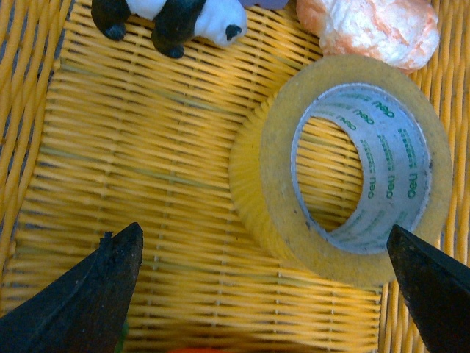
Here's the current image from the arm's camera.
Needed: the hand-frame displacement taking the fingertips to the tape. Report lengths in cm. Right by 8 cm, up by 1 cm, forward by 7 cm
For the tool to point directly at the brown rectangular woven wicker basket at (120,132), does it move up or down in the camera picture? Up
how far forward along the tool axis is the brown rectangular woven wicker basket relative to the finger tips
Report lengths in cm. 6 cm
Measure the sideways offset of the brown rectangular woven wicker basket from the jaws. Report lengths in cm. Left by 7 cm
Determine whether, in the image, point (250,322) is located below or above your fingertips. Below
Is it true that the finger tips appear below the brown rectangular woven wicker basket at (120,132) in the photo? Yes
